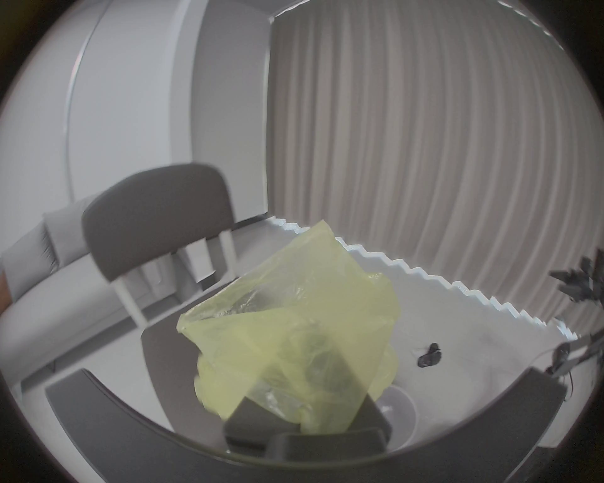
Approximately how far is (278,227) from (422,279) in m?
1.623

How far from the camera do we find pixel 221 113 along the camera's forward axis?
4.179ft

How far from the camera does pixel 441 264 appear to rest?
1076 millimetres

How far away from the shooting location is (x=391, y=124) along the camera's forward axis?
0.962m

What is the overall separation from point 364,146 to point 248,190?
4.484 ft

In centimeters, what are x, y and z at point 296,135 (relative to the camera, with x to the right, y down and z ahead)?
(-6.0, -113.1, 152.3)

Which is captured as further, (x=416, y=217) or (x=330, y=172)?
(x=330, y=172)

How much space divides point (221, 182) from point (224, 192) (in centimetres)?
3.0

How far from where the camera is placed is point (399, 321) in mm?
824

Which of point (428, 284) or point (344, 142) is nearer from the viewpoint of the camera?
point (428, 284)

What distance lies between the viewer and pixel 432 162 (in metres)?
0.919

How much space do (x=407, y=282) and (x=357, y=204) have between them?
78.6cm

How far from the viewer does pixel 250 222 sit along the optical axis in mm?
2069

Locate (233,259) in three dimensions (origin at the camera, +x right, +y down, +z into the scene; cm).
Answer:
(-23.3, 5.9, 52.4)

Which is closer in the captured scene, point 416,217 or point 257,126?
point 416,217

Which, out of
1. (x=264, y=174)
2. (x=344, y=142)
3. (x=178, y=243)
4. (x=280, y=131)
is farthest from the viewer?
(x=264, y=174)

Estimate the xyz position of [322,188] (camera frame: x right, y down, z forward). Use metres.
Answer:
(0.205, -0.547, 1.589)

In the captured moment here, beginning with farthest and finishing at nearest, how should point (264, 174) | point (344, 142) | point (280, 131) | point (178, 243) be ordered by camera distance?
point (264, 174) > point (280, 131) > point (344, 142) > point (178, 243)

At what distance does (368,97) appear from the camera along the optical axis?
3.182 ft

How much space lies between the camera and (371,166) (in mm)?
1241

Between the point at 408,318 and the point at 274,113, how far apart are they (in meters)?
2.314

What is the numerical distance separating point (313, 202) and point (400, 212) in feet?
2.772

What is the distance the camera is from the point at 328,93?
116.0 centimetres
